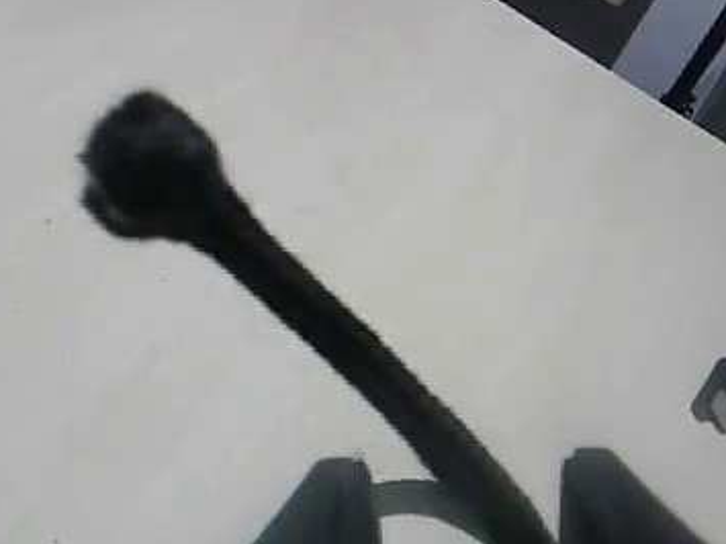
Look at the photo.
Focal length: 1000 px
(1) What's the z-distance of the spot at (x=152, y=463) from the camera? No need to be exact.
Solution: 359 mm
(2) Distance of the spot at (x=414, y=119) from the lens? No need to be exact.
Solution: 634 mm
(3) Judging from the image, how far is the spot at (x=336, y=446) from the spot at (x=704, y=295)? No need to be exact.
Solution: 314 mm
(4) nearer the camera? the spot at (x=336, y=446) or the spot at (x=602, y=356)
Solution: the spot at (x=336, y=446)
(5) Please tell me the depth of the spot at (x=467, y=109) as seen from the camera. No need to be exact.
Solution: 674 mm
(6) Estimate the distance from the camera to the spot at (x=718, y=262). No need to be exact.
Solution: 654 mm
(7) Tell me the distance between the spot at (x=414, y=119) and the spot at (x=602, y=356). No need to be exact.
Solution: 205 mm
